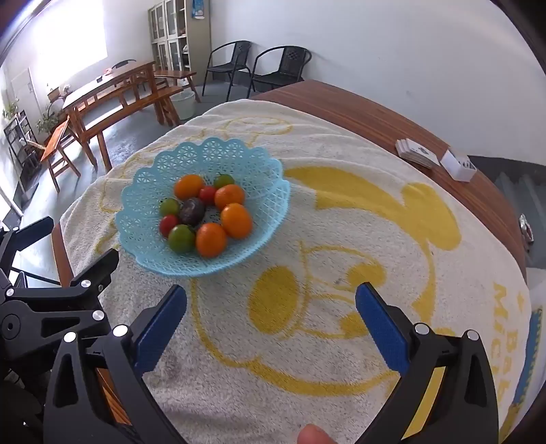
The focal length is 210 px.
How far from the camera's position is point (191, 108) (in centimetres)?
189.6

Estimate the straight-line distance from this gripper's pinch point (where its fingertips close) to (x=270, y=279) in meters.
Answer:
0.10

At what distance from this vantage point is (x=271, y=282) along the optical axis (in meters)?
0.22

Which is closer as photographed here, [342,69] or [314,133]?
[314,133]

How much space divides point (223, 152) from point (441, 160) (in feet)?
1.84

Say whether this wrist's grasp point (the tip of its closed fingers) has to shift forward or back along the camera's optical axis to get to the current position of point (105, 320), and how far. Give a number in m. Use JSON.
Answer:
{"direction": "back", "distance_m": 0.054}

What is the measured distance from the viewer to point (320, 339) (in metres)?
0.19

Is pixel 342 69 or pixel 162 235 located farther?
pixel 342 69

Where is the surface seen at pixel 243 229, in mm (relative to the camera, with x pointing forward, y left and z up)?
(232, 30, -5)

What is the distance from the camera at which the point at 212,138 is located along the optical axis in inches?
11.32

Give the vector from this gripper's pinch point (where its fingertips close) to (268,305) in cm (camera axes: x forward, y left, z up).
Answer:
(7.9, 0.4, -4.8)

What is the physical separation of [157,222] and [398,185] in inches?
15.72

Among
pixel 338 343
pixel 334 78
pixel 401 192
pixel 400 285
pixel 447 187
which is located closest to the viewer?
pixel 338 343

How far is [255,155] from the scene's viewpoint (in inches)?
10.97

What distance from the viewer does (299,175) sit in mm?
323

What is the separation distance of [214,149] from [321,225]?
0.19 m

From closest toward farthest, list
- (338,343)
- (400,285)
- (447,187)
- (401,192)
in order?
(338,343), (400,285), (401,192), (447,187)

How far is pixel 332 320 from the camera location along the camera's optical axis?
0.20 meters

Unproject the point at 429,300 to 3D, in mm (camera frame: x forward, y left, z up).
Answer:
(209, -213, -102)

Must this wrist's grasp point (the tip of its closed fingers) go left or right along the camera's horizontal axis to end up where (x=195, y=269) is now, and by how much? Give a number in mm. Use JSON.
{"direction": "left", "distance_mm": 71}

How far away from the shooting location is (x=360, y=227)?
273mm

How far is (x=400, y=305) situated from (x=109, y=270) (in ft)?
0.97

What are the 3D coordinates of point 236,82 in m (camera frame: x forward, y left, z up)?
(2.470, 0.485, 2.033)

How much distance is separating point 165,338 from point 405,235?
31.8 cm

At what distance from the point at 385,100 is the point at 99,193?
206.9 cm

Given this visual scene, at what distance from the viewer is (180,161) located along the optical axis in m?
0.29

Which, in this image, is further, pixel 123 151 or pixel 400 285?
pixel 123 151
